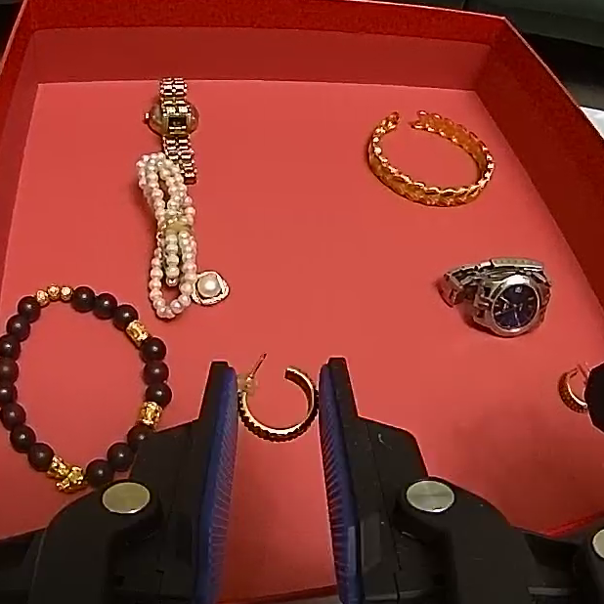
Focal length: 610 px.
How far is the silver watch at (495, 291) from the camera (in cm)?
22.1
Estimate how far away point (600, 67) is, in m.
1.194
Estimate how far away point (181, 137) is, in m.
0.253
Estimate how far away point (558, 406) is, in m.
0.196
